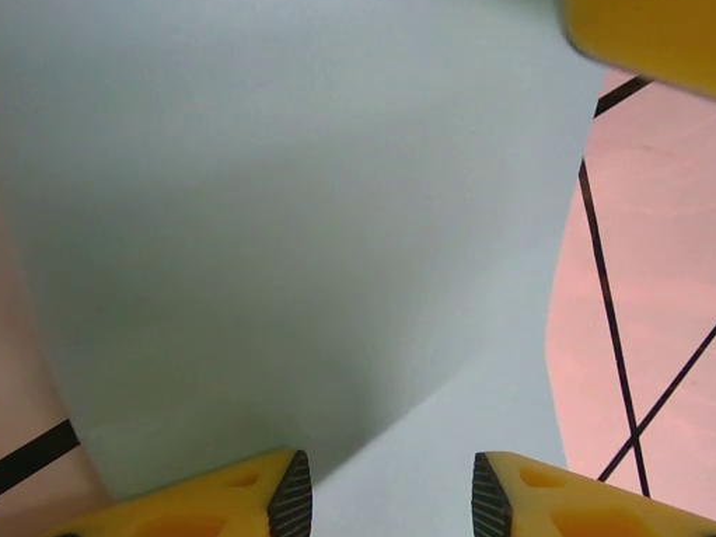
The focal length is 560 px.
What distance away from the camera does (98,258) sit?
2.96 inches

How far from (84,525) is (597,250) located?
0.131 m

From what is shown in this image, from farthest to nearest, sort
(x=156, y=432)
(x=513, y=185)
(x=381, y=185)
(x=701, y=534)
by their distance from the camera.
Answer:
(x=513, y=185)
(x=381, y=185)
(x=156, y=432)
(x=701, y=534)

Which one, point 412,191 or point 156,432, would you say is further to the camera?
point 412,191

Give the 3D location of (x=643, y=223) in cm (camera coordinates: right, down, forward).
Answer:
(8.5, -1.3, 16.0)

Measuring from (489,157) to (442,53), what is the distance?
0.024 metres

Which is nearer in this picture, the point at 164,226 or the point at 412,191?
the point at 164,226

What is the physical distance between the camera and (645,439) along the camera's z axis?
6.82 inches

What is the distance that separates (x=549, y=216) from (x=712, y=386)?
0.413 ft

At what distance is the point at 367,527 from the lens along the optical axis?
107 millimetres

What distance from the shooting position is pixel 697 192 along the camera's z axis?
0.180 m

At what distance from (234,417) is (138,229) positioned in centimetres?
3.3

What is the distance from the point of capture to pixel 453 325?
11.6 centimetres

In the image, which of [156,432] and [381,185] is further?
[381,185]

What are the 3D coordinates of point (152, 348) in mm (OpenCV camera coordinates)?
(-29, 11, 80)

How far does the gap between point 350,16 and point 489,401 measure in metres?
0.086

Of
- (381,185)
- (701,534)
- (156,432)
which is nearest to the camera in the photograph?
(701,534)

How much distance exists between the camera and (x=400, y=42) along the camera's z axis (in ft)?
0.333

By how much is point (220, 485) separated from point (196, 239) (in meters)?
0.035

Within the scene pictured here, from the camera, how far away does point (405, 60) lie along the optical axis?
10.3 centimetres

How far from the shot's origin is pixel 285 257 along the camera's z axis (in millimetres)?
92

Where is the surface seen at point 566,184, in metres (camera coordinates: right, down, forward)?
(0.052, -0.021, 0.136)

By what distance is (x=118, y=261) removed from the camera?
0.077 metres
